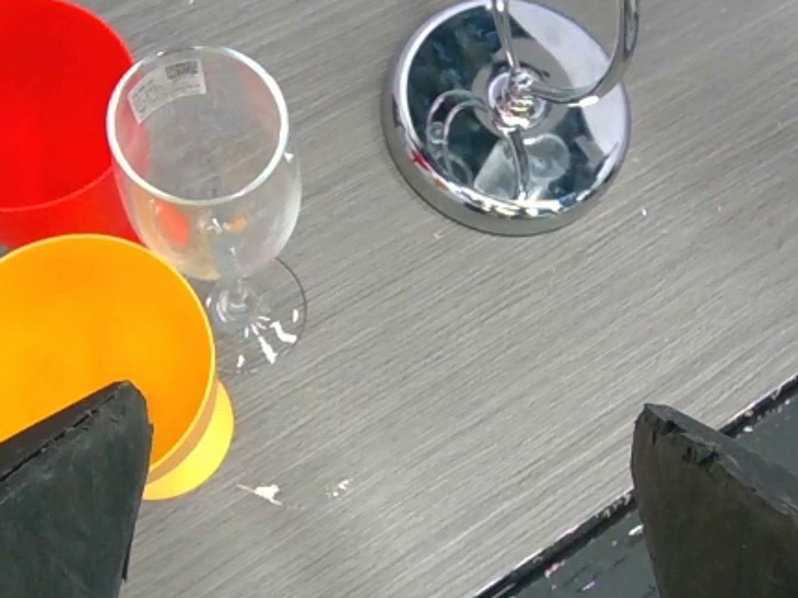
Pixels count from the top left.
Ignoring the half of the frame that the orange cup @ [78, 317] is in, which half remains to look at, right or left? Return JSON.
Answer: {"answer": "right"}
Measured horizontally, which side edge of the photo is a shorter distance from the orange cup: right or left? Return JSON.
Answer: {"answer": "left"}
